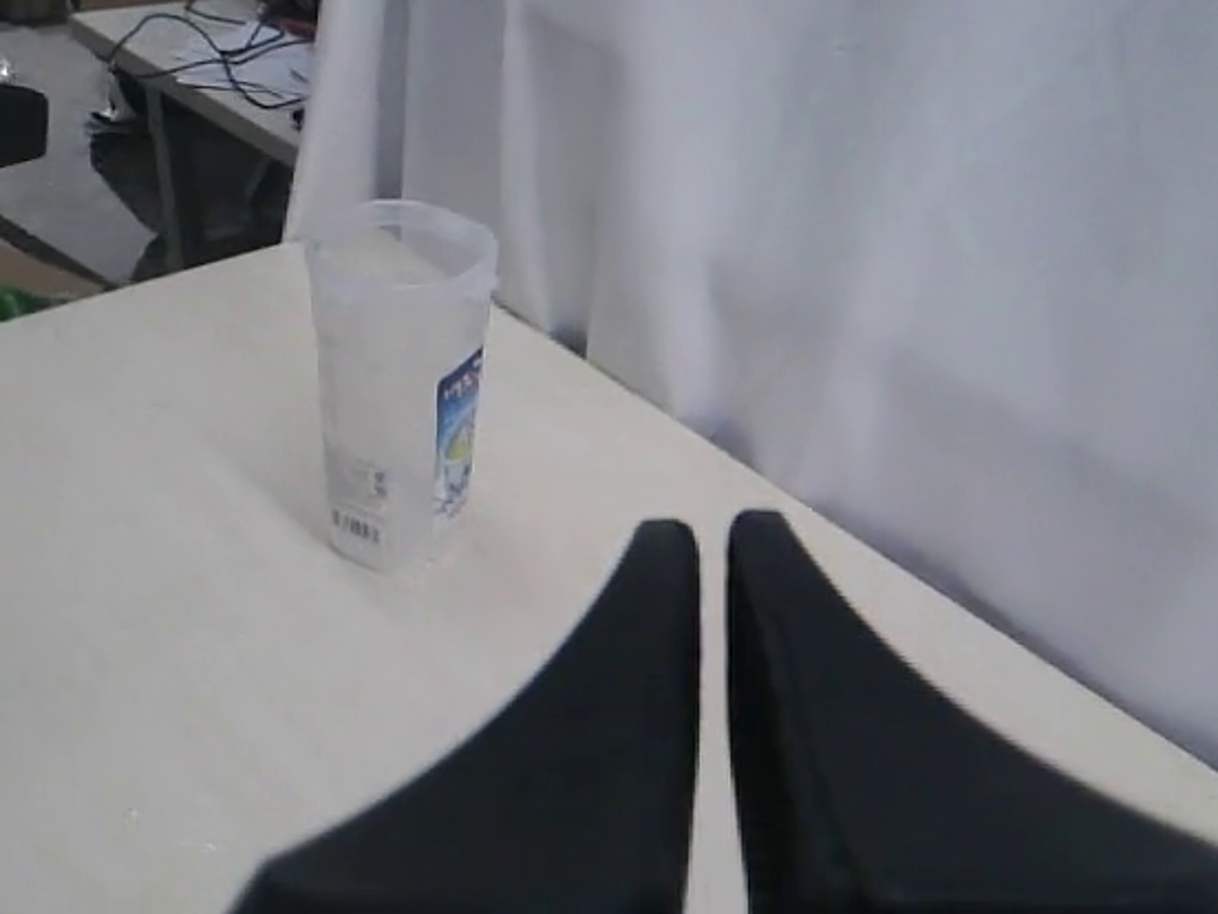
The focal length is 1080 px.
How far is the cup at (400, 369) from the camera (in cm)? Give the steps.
Actual size ≈ 18.4 cm
Endpoints: (400, 202), (400, 566)
Size in the image = 566 - 202 = 364 px
Distance from the camera = focal length · actual size / size in the image = 1080 · 18.4 / 364 = 54.6 cm
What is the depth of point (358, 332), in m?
0.478
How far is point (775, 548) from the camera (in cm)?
10.5
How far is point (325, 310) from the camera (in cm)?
48.3
